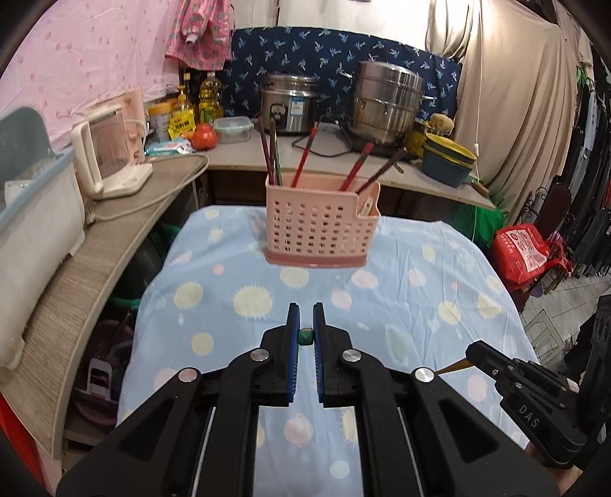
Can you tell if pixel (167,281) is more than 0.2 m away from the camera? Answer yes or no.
Yes
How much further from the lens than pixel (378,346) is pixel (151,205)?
0.10 m
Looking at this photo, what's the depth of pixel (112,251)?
0.31 m
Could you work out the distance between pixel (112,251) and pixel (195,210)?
0.44 m
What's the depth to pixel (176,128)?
0.69 m
